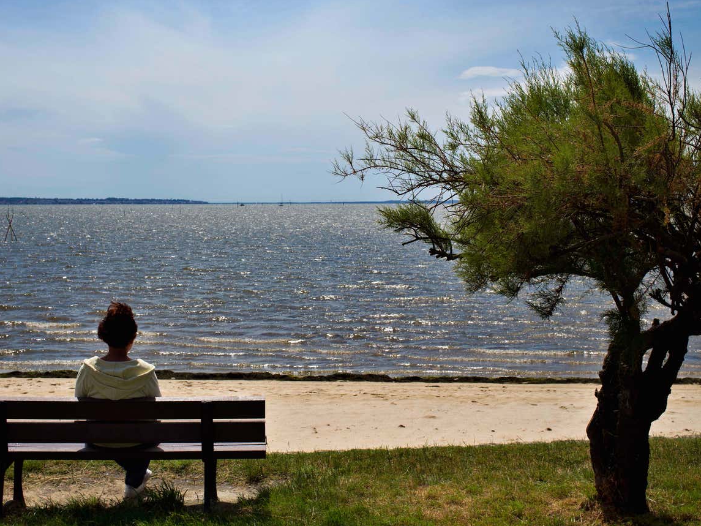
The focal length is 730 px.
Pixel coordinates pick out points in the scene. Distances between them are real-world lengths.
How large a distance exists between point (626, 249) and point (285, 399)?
948 cm

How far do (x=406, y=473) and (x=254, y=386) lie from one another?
29.1ft

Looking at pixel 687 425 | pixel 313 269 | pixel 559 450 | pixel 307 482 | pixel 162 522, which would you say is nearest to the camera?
pixel 162 522

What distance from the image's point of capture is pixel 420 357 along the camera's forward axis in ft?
66.4

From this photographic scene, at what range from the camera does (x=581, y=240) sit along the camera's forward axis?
488 centimetres

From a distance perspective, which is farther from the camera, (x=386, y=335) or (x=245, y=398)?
(x=386, y=335)

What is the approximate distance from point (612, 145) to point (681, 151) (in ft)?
1.46

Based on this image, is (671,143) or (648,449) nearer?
(671,143)

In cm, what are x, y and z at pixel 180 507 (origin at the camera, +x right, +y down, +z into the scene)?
(-131, 189, 565)

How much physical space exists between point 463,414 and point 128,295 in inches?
945

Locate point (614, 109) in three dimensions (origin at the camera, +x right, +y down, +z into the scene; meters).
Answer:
(1.75, -1.01, 4.78)

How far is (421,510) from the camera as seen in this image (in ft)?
18.9

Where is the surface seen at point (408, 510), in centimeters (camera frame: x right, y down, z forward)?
(46, 196, 575)

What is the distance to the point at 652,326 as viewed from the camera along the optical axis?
5437 millimetres

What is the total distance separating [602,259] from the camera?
487 cm

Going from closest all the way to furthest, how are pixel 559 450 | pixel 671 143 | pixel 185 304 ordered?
pixel 671 143
pixel 559 450
pixel 185 304

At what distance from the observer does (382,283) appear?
37.6 metres

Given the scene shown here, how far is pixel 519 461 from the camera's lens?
25.9ft

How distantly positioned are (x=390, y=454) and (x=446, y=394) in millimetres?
6719

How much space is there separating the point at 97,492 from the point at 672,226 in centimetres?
519

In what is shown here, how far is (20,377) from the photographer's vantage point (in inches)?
659

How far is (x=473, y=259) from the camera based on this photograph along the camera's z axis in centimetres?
538

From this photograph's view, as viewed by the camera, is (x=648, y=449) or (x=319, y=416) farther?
(x=319, y=416)
